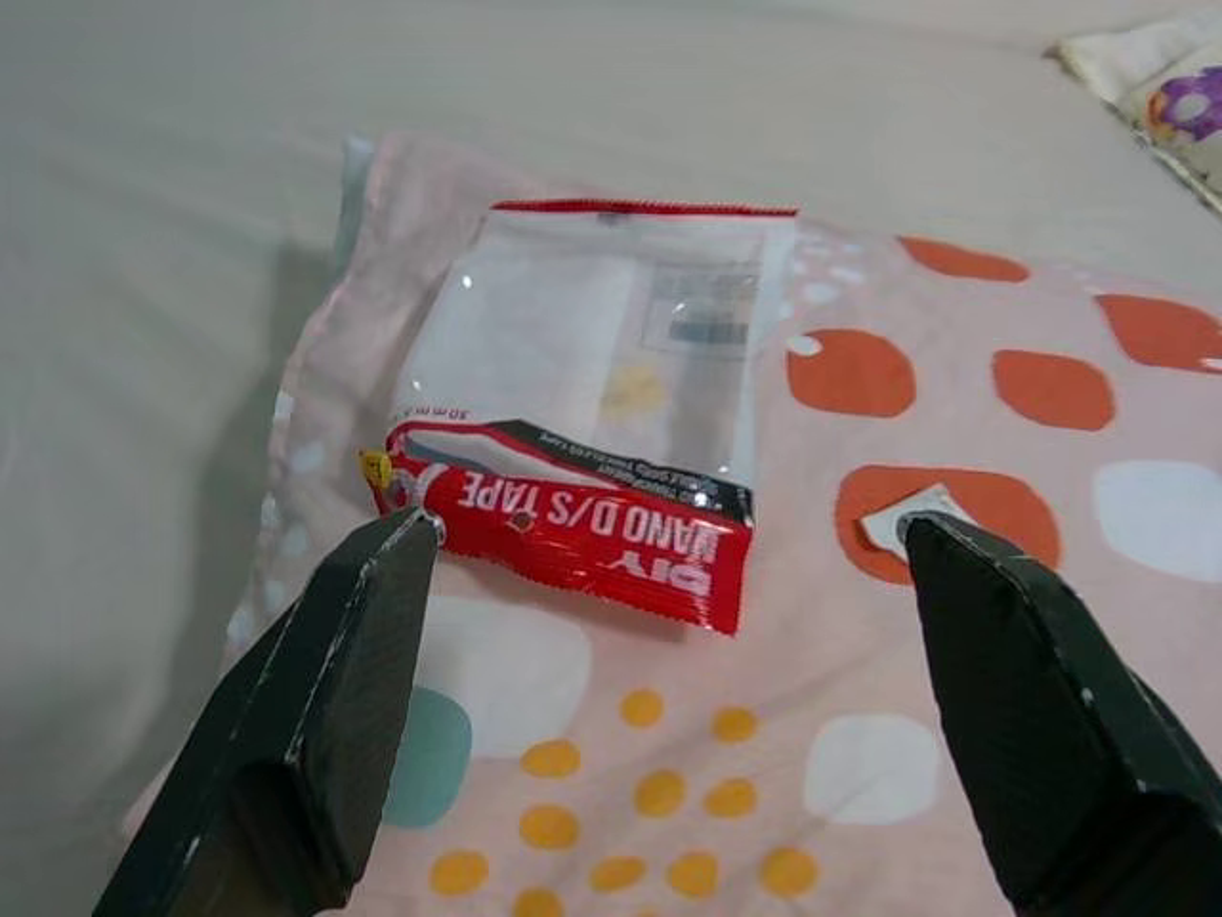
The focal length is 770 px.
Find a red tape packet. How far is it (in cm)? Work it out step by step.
Pixel: (564, 526)
Edges: (364, 453), (743, 565)
Size in pixels = sqrt((743 - 364)^2 + (565 - 453)^2) = 395 px
Real size: about 12.3 cm
Distance = focal length * real size / size in pixels = 770 * 12.3 / 395 = 24.0 cm
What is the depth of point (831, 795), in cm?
23.2
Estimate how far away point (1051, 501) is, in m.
0.273
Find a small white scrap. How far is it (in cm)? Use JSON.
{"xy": [886, 526], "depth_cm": 26.0}
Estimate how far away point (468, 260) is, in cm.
29.6
